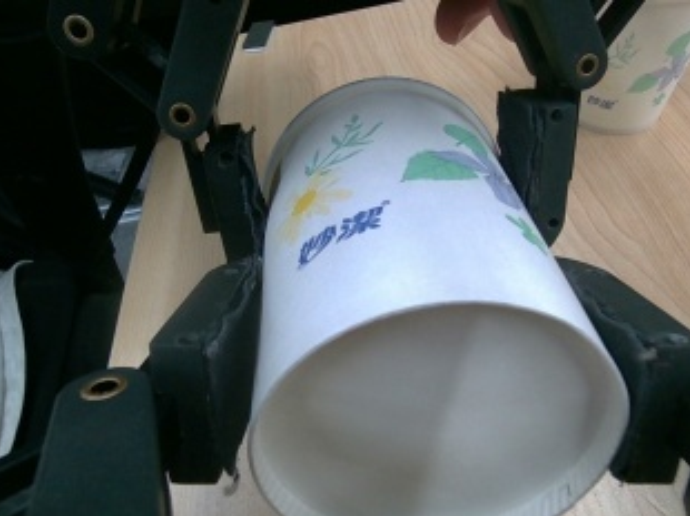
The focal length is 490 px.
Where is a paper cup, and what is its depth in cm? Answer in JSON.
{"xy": [439, 425], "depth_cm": 6.9}
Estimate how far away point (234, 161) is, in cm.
10.9
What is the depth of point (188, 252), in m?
0.27
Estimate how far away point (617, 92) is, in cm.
25.9
